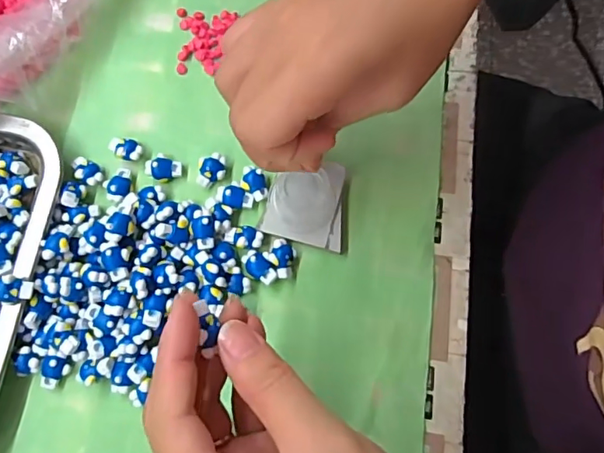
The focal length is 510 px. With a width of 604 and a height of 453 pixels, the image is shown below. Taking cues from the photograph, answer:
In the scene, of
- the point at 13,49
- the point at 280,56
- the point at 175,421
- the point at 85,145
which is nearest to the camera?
the point at 175,421

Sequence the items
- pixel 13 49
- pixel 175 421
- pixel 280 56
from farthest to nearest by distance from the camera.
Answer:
pixel 13 49, pixel 280 56, pixel 175 421

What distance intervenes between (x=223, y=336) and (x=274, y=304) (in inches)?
3.88

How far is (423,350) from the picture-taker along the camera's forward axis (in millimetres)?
300

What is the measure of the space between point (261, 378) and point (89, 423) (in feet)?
0.49

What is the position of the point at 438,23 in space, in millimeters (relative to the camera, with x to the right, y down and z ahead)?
(53, -81, 202)

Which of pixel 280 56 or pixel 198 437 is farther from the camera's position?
pixel 280 56

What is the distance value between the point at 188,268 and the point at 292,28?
0.15 metres

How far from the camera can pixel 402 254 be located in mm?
307

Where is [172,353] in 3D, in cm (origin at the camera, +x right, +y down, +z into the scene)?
(-4.7, 4.5, 18.3)

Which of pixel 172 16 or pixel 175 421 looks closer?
pixel 175 421

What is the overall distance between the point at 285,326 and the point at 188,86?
6.39 inches

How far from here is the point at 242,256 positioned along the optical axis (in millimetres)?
297

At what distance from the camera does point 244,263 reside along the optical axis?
0.969 ft

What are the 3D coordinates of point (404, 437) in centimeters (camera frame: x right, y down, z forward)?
(5.3, 11.2, 29.4)

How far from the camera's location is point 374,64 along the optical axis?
7.74 inches

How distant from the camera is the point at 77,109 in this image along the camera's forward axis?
0.31 meters

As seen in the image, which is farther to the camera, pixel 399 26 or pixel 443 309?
pixel 443 309

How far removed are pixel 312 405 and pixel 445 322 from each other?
0.450 ft

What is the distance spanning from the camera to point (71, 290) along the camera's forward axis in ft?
0.90

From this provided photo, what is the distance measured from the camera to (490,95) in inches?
19.30

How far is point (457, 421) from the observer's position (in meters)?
0.29

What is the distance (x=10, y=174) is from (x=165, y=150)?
9.5cm
